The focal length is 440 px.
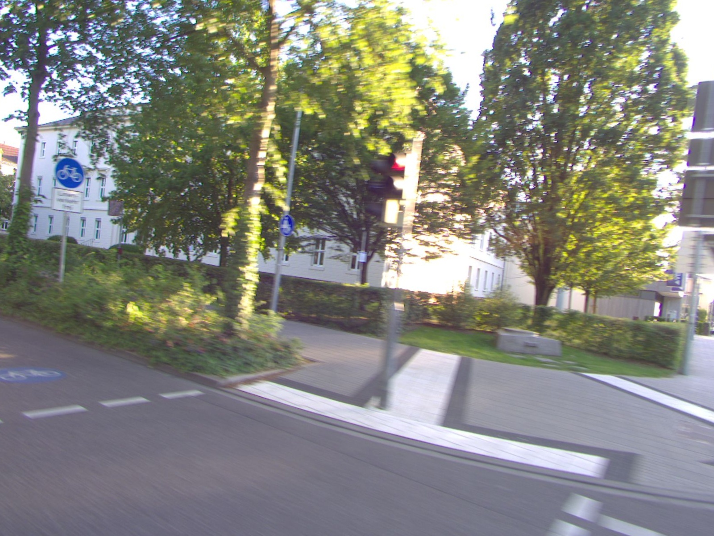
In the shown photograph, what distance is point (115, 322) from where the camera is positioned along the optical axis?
22.9ft

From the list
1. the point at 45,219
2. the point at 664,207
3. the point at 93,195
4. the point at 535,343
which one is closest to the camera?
the point at 535,343

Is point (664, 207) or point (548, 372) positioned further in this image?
point (664, 207)

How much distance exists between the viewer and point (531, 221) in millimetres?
19008

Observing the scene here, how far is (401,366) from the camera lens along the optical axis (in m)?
8.32

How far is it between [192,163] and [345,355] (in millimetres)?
12812

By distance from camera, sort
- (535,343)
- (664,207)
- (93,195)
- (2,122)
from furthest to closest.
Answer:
(93,195) → (664,207) → (535,343) → (2,122)

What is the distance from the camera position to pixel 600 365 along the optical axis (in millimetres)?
12014

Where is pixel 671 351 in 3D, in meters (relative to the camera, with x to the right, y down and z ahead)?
(9.36, 2.40, 13.59)

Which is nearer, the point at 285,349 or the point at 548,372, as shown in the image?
the point at 285,349

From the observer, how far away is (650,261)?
89.4 feet

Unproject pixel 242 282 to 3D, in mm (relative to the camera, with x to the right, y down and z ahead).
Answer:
(-1743, 215, 6605)

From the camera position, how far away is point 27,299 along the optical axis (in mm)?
8554

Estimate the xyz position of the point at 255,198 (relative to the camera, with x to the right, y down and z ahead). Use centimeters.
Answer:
(-157, -104, 679)

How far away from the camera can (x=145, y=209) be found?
18.0 meters

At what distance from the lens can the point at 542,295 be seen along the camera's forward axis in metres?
19.4

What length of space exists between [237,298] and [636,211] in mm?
15312

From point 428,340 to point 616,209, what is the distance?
30.8 ft

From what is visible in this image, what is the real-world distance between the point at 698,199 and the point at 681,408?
3.63m

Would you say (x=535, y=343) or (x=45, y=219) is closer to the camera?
(x=535, y=343)

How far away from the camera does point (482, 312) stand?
16.4 metres

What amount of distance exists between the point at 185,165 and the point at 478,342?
524 inches

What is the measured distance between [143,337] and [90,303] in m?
1.57
